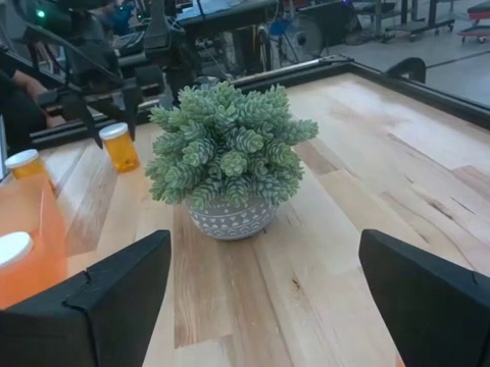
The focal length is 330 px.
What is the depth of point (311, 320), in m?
0.24
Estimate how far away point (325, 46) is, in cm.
421.7
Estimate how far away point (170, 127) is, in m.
0.29
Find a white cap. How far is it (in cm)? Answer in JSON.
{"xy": [10, 248], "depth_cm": 27.3}
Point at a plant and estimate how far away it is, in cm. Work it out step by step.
Location: (228, 158)
Edges: (155, 141), (292, 151)
Apparent size = √((292 − 155)² + (151 − 141)²) = 137 px
Actual size ≈ 11.7 cm
Depth = focal length × actual size ÷ apparent size = 330 × 11.7 ÷ 137 = 28.2 cm
